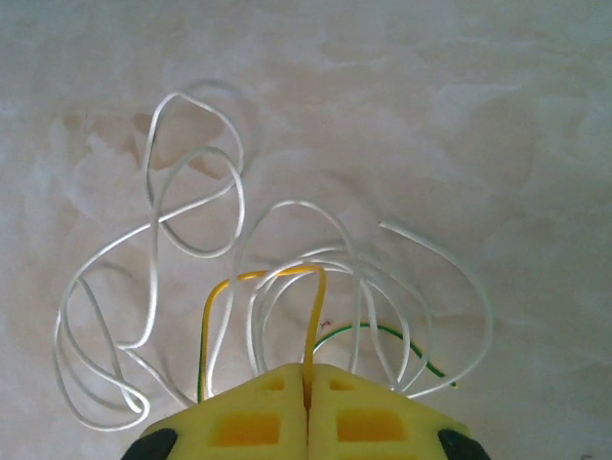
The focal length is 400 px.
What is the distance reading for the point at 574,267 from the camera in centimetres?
10.3

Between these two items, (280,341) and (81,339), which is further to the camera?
(81,339)

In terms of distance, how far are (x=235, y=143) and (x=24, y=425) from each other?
14.2 cm

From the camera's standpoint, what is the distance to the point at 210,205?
0.456 ft

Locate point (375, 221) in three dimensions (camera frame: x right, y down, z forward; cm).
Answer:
(2.1, -0.3, 12.0)

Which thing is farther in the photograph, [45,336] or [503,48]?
[45,336]

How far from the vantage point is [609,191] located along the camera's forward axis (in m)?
0.102

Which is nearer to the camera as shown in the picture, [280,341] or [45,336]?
[280,341]

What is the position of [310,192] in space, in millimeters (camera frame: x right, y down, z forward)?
(1, -12, 128)

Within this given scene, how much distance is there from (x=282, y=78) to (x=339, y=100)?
0.072 ft

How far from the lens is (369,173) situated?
0.122 metres

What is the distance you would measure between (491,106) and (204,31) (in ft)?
0.333

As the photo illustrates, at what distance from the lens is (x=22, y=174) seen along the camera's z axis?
0.557 feet

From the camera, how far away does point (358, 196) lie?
0.403 feet

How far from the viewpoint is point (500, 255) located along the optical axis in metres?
0.109

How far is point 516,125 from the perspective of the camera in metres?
0.110

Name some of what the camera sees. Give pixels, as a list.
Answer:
- yellow-orange cable [313,317]

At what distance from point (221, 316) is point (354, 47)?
0.097 m
